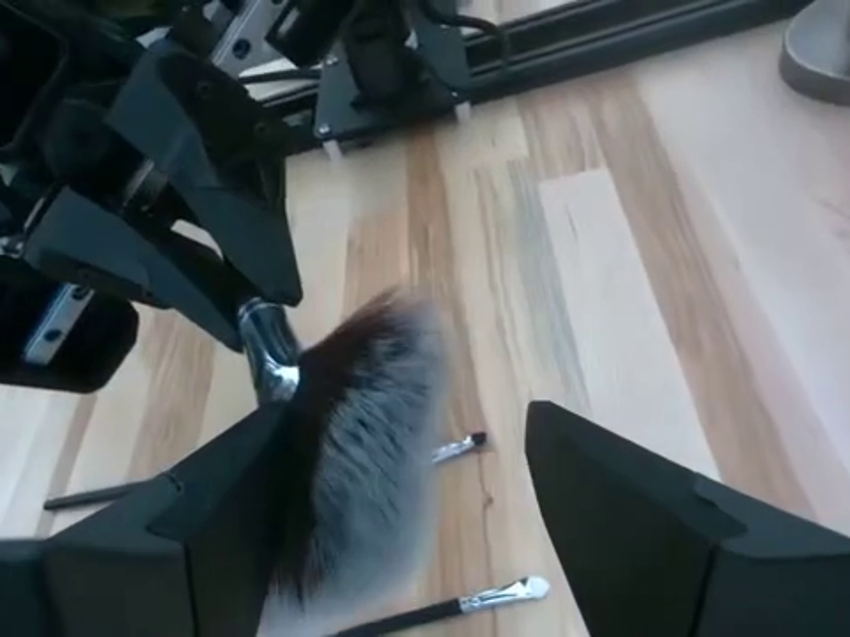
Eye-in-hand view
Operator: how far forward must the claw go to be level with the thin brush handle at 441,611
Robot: About 84 mm.
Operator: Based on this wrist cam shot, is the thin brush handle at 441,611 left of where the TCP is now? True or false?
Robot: False.
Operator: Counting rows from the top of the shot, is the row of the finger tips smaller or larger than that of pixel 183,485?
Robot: Smaller.
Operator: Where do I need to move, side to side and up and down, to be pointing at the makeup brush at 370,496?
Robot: Left by 7 mm, down by 9 mm.
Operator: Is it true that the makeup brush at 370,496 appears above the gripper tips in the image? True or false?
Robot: False.
